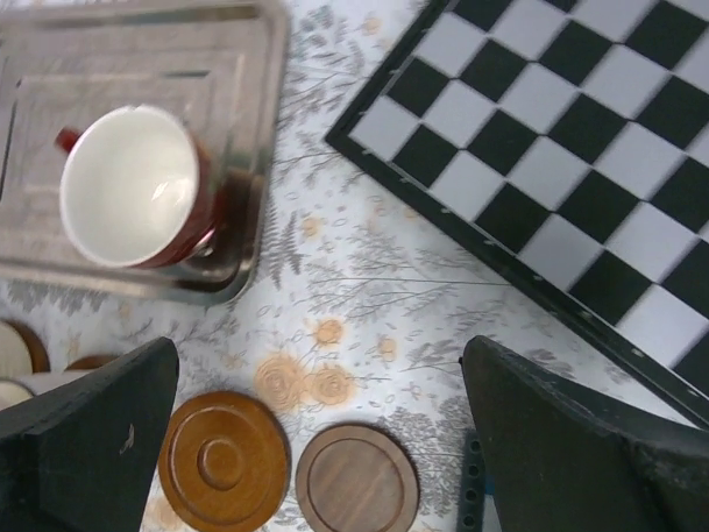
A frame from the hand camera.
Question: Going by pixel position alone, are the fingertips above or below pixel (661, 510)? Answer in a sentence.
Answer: In the camera image, the fingertips are above pixel (661, 510).

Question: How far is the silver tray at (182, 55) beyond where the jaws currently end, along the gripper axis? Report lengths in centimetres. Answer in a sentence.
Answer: The forward distance from the fingertips along the gripper's pointing direction to the silver tray at (182, 55) is 34.8 centimetres.

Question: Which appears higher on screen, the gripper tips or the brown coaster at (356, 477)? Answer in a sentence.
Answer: The gripper tips are higher in the picture.

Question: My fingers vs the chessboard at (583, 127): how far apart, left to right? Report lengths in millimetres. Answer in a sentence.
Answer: The lateral shift required before the jaws line up with the chessboard at (583, 127) is 165 millimetres to the right.

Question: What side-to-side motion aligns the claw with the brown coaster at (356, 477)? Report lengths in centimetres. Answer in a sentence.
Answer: The left-right offset of the brown coaster at (356, 477) with respect to the end effector is 2.5 centimetres to the right.

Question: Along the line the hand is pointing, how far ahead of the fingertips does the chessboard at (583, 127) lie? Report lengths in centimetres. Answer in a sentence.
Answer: In the gripper's forward direction, the gap from the tips to the chessboard at (583, 127) measures 19.6 centimetres.

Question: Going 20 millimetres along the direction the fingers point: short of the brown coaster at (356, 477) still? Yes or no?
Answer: Yes

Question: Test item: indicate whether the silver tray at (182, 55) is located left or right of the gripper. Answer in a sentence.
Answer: Relative to the gripper, the silver tray at (182, 55) is on the left.

